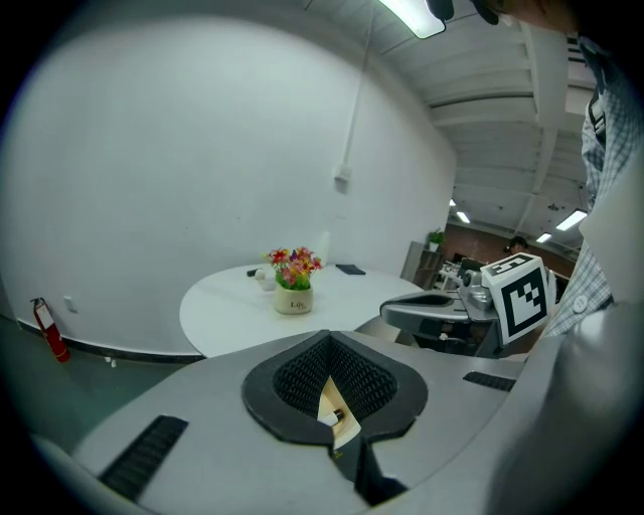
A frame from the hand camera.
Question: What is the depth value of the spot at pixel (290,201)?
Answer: 756 mm.

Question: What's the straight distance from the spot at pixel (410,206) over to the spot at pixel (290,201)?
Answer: 1107 mm.

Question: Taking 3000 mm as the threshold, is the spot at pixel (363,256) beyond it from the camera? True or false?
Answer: False.

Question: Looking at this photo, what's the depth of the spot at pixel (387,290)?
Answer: 768 mm.

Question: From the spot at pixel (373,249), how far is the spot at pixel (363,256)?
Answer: 112 mm.

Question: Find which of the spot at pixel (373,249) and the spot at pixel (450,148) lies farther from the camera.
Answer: The spot at pixel (450,148).

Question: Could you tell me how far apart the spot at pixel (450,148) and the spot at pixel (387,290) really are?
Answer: 2313 mm.

